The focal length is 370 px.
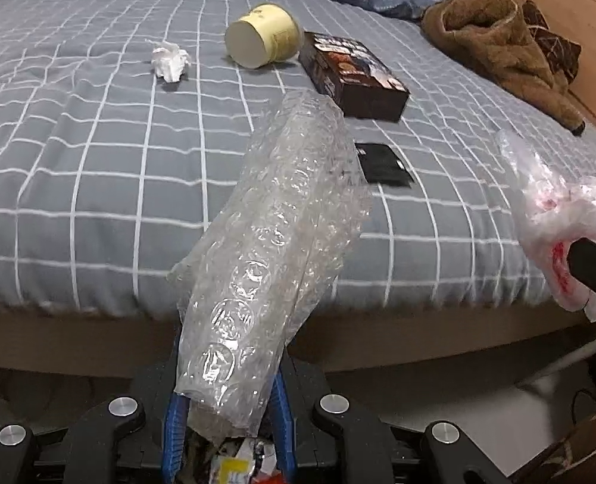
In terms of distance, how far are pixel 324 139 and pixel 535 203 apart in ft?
0.351

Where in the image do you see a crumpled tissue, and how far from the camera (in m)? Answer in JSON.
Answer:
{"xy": [171, 61], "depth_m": 0.349}

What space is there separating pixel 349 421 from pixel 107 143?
0.282 metres

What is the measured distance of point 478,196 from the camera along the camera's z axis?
1.170ft

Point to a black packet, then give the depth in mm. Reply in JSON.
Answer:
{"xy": [383, 164], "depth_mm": 325}

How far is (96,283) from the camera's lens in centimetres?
22.6

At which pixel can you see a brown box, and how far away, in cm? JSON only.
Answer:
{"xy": [352, 76], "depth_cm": 37.0}

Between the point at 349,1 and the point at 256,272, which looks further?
the point at 349,1

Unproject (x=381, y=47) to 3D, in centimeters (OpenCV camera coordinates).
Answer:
(18.6, -39.2, 66.2)

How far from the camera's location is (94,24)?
0.470 meters

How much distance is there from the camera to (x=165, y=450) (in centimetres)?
6.2

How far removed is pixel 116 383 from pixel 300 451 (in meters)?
0.682

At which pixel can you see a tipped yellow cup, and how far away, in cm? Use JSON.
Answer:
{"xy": [264, 34], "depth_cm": 37.8}

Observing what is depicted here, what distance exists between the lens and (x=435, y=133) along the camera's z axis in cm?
42.6

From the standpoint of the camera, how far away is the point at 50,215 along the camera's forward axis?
0.216 meters

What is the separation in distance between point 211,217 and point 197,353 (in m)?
0.184

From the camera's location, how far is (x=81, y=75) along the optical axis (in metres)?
0.330

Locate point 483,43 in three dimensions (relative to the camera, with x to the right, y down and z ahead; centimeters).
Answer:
(46.3, -46.0, 69.6)

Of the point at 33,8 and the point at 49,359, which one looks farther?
the point at 33,8

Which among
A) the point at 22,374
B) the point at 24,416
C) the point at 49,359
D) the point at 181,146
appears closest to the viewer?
the point at 181,146

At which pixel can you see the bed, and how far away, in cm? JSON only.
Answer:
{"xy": [52, 170], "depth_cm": 23.1}

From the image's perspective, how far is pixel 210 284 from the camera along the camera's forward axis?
0.090 metres
